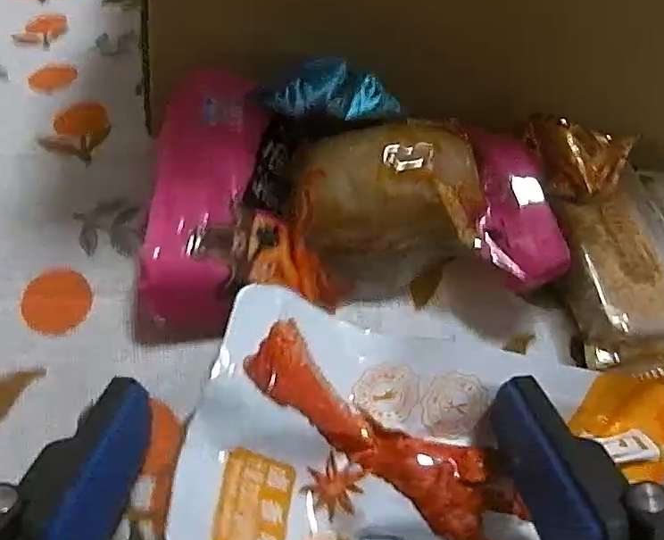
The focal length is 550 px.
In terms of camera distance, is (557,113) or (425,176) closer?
(425,176)

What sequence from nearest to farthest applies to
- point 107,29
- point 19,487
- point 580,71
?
point 19,487 → point 580,71 → point 107,29

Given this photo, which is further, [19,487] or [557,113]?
[557,113]

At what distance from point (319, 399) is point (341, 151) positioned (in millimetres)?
66

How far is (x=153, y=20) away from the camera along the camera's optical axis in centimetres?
14.2

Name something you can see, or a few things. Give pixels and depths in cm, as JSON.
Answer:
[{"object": "blue wrapper", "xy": [329, 96], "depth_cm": 14.4}, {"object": "golden pack", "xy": [392, 186], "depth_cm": 14.2}]

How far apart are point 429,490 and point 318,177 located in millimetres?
82

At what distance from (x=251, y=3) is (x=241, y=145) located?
42 mm

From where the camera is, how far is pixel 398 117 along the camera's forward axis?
157 millimetres

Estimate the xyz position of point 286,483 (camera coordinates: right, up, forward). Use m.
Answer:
(-0.009, -0.044, 0.106)

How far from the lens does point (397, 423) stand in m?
0.119

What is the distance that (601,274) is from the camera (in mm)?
154

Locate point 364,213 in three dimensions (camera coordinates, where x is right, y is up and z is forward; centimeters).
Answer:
(0.8, 1.4, 14.1)

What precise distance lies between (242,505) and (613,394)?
9.8 centimetres

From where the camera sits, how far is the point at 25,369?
0.398 ft

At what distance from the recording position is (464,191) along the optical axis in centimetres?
14.9

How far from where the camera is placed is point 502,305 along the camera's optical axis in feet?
0.538

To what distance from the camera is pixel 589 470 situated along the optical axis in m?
0.083
